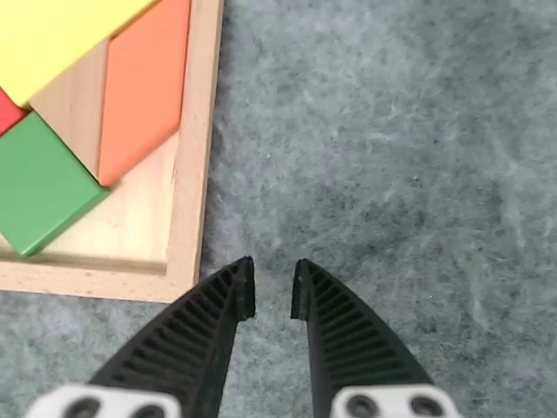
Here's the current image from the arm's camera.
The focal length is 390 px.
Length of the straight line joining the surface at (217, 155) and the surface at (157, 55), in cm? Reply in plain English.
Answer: I'd say 4.0 cm.
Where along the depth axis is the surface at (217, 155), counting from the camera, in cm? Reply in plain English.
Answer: 14.9 cm.
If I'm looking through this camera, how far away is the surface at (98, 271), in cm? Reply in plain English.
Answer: Roughly 14.0 cm.
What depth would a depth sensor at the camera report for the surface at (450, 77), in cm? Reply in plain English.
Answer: It's roughly 15.1 cm from the lens.
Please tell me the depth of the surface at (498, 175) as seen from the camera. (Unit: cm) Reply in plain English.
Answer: It's about 15.3 cm away.
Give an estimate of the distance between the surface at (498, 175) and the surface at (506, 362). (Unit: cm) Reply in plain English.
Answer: Estimated: 7.3 cm.
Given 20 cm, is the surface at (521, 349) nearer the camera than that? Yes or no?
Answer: Yes.
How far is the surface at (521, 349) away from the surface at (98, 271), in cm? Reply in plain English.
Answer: Approximately 16.3 cm.
